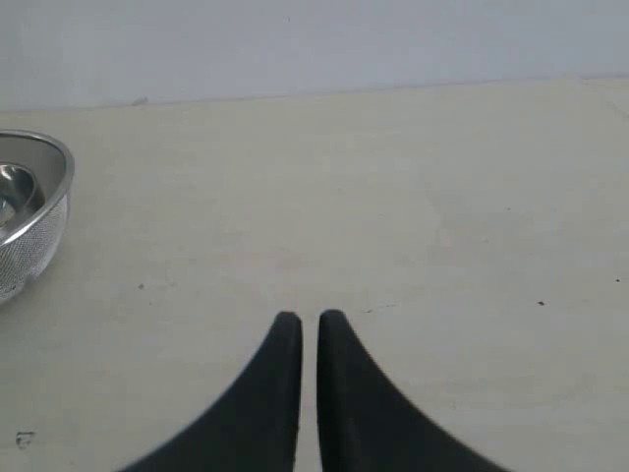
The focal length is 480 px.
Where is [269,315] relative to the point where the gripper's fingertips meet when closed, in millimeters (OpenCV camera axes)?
(-31, 43, 237)

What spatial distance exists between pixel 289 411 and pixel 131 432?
0.258 metres

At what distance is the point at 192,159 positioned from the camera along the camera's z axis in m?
0.552

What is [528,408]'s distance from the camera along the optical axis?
0.289 metres

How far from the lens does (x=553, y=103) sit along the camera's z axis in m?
0.624

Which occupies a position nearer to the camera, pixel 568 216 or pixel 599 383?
pixel 599 383

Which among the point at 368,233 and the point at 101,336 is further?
the point at 368,233

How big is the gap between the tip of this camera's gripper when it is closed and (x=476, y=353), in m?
0.236

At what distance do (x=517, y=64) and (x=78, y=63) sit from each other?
0.584 m

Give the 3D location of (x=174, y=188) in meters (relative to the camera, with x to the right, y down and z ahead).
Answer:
(-0.144, -0.027, 0.504)

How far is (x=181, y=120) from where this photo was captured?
640 mm

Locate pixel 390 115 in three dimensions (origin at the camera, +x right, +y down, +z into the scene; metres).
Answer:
(0.100, -0.126, 0.623)

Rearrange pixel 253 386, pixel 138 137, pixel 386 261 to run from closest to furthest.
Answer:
pixel 253 386
pixel 386 261
pixel 138 137

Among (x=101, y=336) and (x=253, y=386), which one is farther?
(x=101, y=336)

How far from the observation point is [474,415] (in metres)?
0.286

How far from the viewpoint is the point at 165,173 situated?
530 millimetres

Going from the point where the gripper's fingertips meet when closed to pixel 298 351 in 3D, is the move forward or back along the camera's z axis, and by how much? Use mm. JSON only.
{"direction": "back", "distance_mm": 22}

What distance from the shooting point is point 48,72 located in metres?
0.629

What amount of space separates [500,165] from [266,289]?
288 millimetres

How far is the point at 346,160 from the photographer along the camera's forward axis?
534 mm

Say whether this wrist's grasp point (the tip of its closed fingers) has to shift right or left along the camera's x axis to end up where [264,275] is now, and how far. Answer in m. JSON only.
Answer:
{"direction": "left", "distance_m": 0.039}

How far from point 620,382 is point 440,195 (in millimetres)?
220

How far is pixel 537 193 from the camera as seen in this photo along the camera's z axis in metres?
0.466

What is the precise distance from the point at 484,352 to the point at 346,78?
0.447 metres

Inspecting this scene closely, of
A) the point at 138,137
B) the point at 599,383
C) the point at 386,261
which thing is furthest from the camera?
the point at 138,137

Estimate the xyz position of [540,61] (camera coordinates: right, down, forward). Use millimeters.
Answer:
(312, -210, 673)

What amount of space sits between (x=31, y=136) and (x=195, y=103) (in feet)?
0.933
